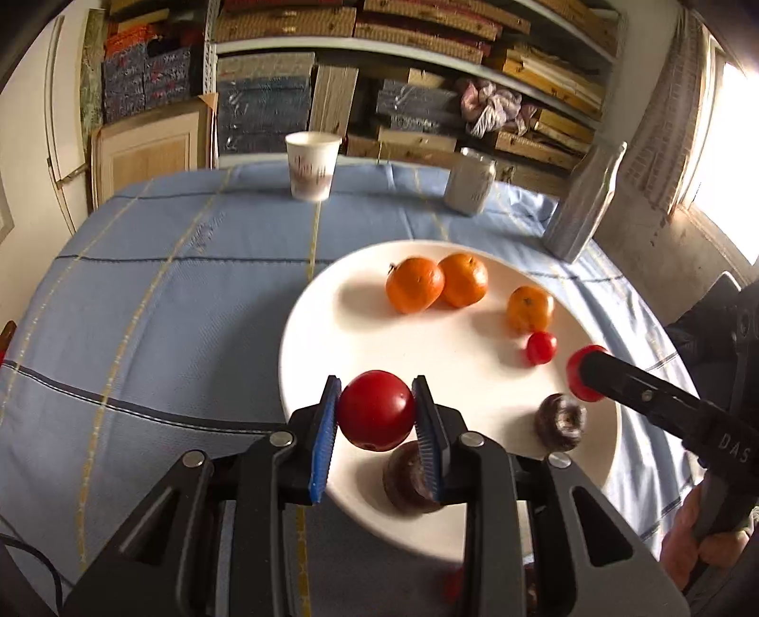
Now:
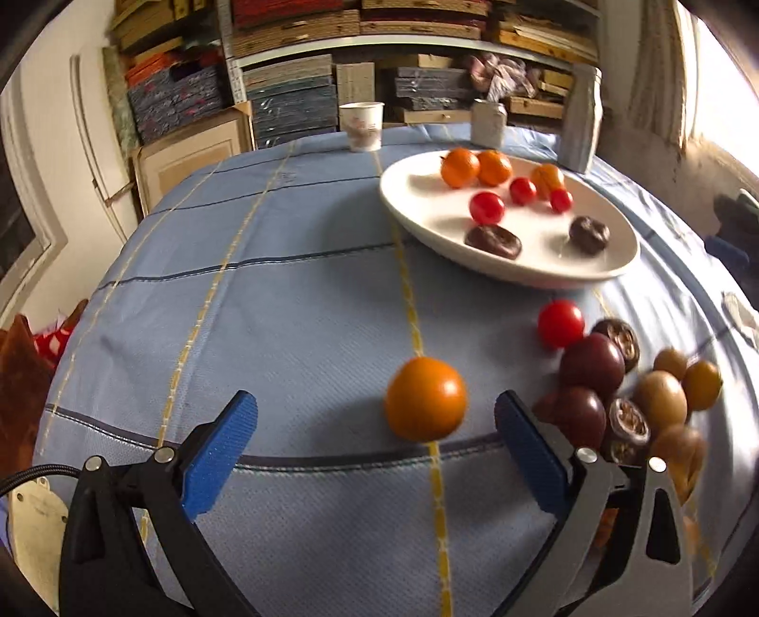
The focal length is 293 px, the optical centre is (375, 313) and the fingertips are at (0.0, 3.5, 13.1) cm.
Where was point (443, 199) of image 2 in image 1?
[380, 334]
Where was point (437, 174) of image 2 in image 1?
[381, 286]
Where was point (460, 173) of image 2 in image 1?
[410, 296]
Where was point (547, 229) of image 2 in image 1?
[509, 402]
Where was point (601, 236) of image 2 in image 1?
[577, 432]
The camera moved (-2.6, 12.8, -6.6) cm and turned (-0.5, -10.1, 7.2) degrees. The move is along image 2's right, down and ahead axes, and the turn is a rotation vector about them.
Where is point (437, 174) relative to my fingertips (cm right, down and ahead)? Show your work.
Same point in image 1: (381, 286)
Lens distortion: too large to triangulate
Estimated depth: about 30.5 cm
Right of the camera: about 7.1 cm
Down from the camera: about -15.9 cm
From the fingertips = (right, down, depth) - fingertips = (7.1, -15.9, 30.5) - (0.0, 3.5, 13.1) = (7.1, -19.4, 17.4) cm
Between the fingers? no
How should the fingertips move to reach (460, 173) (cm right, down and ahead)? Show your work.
Same point in image 1: (410, 296)
Lens distortion: too large to triangulate
Estimated depth: about 27.0 cm
Right of the camera: about 8.8 cm
Down from the camera: about -14.5 cm
From the fingertips = (right, down, depth) - fingertips = (8.8, -14.5, 27.0) - (0.0, 3.5, 13.1) = (8.8, -18.0, 13.9) cm
Between the fingers? no
